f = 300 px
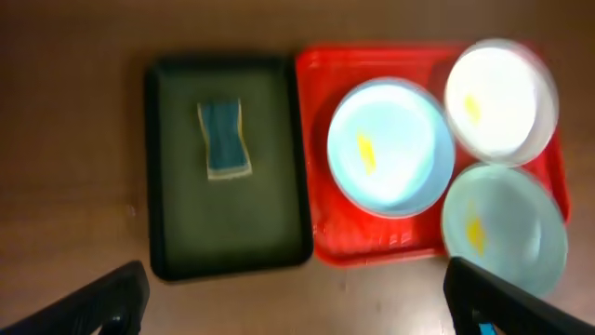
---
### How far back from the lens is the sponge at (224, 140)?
approx. 37.8 cm

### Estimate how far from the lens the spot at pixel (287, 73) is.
approx. 42.2 cm

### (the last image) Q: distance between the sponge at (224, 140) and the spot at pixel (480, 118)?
approx. 38.9 cm

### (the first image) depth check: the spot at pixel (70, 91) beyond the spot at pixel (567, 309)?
no

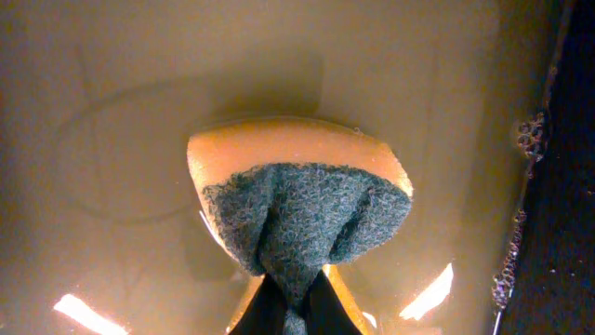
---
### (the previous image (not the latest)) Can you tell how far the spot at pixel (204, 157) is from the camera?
approx. 39.2 cm

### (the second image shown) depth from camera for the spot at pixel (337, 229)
approx. 7.7 cm

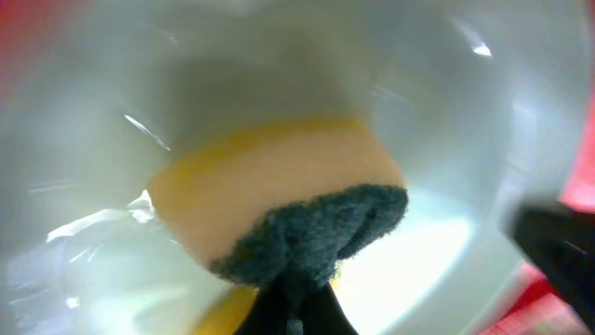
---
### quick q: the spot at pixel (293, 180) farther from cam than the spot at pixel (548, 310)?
no

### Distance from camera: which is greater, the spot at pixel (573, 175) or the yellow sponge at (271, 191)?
the spot at pixel (573, 175)

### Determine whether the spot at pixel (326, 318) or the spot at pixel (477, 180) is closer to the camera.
the spot at pixel (326, 318)

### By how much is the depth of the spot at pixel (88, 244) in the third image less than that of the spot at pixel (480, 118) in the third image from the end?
39.3 cm

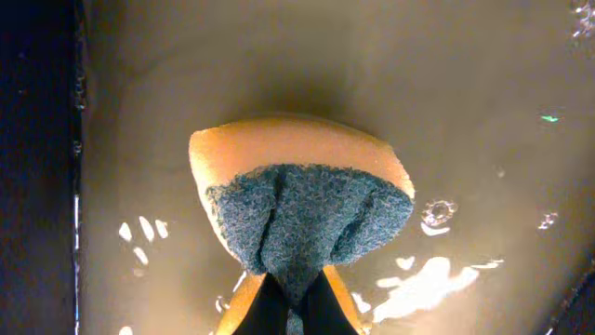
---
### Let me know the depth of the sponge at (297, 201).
approx. 7.3 cm

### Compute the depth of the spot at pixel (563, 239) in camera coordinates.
approx. 10.4 cm

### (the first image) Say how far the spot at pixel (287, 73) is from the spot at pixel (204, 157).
approx. 16.2 cm

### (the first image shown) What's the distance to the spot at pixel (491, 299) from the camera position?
approx. 7.3 cm

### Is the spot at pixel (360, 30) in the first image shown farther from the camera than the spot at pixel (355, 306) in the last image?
yes

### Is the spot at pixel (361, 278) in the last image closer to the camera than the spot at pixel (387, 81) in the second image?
no

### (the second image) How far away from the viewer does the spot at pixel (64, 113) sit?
approx. 8.1 cm

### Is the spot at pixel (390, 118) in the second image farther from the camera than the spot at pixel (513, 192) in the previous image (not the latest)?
no

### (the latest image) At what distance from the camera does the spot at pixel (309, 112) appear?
approx. 8.9 cm

